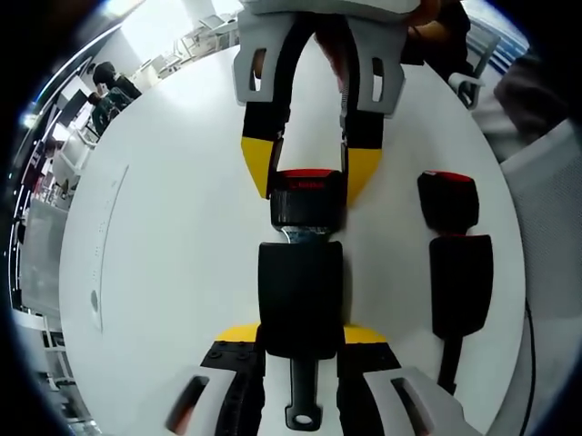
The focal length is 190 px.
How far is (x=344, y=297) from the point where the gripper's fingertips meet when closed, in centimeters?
3.2

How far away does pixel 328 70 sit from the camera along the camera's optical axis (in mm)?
206

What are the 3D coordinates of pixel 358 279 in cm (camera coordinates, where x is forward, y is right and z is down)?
(13.0, 4.1, 3.4)

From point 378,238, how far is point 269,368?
0.130 meters

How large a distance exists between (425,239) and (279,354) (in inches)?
5.30

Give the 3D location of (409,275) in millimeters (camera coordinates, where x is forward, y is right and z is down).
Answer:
(124, 81, 33)

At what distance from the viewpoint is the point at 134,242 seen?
0.174m

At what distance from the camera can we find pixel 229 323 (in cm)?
13.4

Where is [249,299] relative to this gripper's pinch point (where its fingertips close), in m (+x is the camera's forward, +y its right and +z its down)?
(0.022, -0.042, -0.007)

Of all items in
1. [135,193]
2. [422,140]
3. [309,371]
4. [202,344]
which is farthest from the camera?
[135,193]

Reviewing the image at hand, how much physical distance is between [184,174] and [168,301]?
0.450ft

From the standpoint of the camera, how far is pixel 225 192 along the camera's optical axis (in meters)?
0.166

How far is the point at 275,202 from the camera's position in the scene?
13.1 centimetres

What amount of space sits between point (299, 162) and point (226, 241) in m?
0.093

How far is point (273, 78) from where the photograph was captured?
0.266 feet

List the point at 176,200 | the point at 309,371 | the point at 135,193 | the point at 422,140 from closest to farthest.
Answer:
the point at 309,371
the point at 422,140
the point at 176,200
the point at 135,193

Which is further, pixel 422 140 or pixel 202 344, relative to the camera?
pixel 422 140

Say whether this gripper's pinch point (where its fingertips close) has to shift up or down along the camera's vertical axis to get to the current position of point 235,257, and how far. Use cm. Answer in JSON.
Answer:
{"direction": "up", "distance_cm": 3.8}

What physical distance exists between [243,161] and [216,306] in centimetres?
13.5

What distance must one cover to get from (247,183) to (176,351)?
0.585ft

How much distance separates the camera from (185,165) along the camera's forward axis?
0.188 m

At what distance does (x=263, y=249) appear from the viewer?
0.112 meters

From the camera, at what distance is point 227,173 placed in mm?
172

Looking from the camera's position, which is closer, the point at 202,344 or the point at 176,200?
the point at 202,344

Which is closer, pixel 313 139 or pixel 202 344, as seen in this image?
pixel 202 344

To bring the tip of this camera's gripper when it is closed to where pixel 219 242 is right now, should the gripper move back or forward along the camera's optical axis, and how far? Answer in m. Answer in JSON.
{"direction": "forward", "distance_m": 0.038}

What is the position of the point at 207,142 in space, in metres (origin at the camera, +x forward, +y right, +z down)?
(0.192, -0.110, -0.106)
